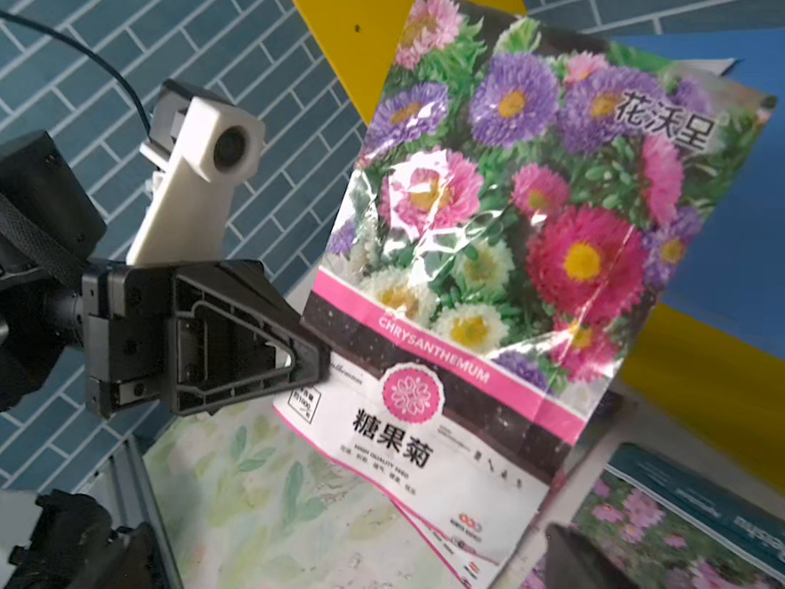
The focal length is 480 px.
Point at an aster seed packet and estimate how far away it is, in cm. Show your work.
Pixel: (553, 152)
Opposite edges: (350, 176), (634, 337)
Size in pixels = sqrt((634 - 350)**2 + (337 - 176)**2) = 326 px
Real size ~ 11.2 cm
Depth = focal length * real size / size in pixels = 480 * 11.2 / 326 = 16.5 cm
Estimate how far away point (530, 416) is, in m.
0.166
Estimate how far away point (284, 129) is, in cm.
81.4
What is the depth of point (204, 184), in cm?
22.0
